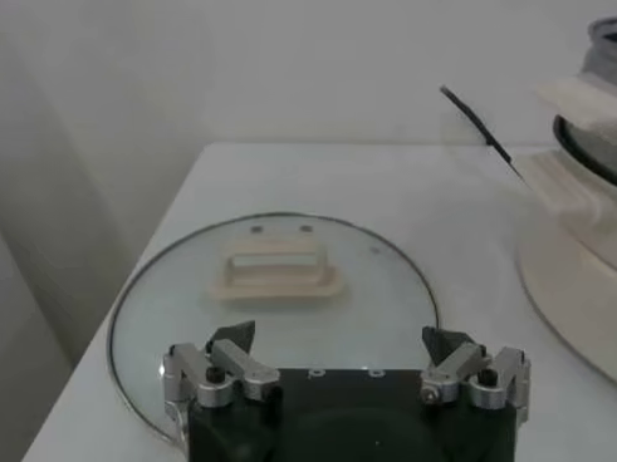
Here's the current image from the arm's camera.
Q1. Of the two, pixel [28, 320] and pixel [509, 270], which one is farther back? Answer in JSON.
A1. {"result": "pixel [28, 320]"}

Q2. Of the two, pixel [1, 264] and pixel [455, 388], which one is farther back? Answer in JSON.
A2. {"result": "pixel [1, 264]"}

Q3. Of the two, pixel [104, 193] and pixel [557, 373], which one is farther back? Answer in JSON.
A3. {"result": "pixel [104, 193]"}

